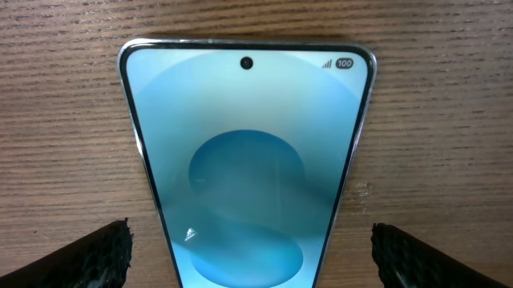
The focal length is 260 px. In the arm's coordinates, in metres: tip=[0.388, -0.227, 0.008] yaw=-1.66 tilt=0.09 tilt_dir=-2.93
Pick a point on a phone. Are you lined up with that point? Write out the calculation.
Phone: at (248, 107)
Spot straight below the gripper: (253, 216)
Offset right in the picture ≈ -0.001 m
Offset up in the picture ≈ 0.047 m
Picture right, in the arm's axes = (cos(yaw), sin(yaw)) = (cos(-1.66), sin(-1.66)) = (-0.089, -0.996)
Picture up, in the arm's axes = (-sin(yaw), cos(yaw)) = (0.996, -0.089)
Move = offset right · picture right + offset up · picture up = -0.001 · (-0.089, -0.996) + 0.047 · (0.996, -0.089) = (0.047, -0.003) m
Target = tip + move = (0.388, -0.227) + (0.047, -0.003) = (0.435, -0.230) m
Length of the move = √(0.047² + (-0.003)²) = 0.047 m
Lined up (within 0.02 m)? 0.047 ≥ 0.02, so no
